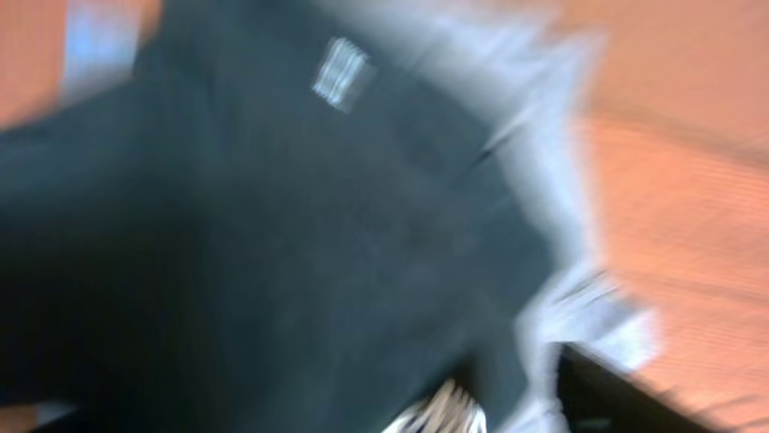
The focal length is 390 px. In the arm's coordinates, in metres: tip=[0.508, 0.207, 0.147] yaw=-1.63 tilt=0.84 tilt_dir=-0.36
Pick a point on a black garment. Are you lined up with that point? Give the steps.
Black garment: at (276, 254)
Spot straight below the gripper: (301, 352)
Offset right in the picture ≈ -0.021 m
Offset up in the picture ≈ 0.065 m
Picture right, in the arm's axes = (cos(yaw), sin(yaw)) = (cos(-1.63), sin(-1.63)) = (-0.059, -0.998)
Picture up, in the arm's axes = (-sin(yaw), cos(yaw)) = (0.998, -0.059)
Move = offset right × picture right + offset up × picture up = -0.021 × (-0.059, -0.998) + 0.065 × (0.998, -0.059) = (0.066, 0.017) m
New position = tip + move = (0.508, 0.207) + (0.066, 0.017) = (0.574, 0.224) m
Distance to move = √(0.066² + 0.017²) = 0.068 m
Lined up (within 0.02 m)? 0.068 ≥ 0.02, so no
